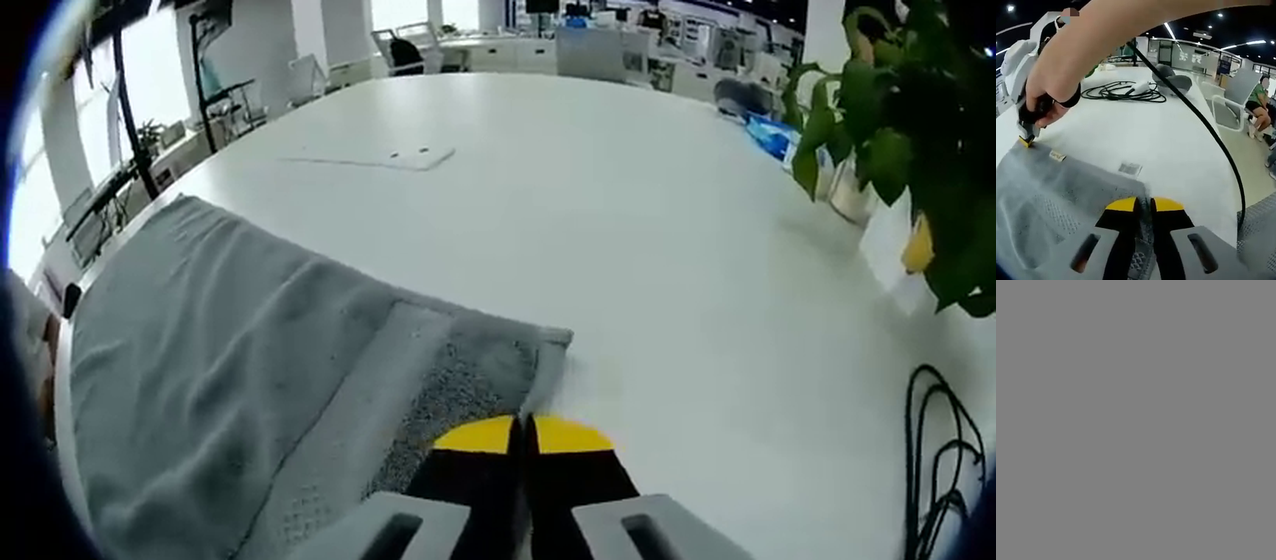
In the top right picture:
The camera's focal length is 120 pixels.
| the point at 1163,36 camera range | 431 centimeters |
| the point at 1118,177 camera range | 15 centimeters |
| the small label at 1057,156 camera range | 17 centimeters |
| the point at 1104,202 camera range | 12 centimeters |
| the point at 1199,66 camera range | 458 centimeters |
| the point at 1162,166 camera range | 16 centimeters |
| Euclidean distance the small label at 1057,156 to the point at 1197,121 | 29 centimeters |
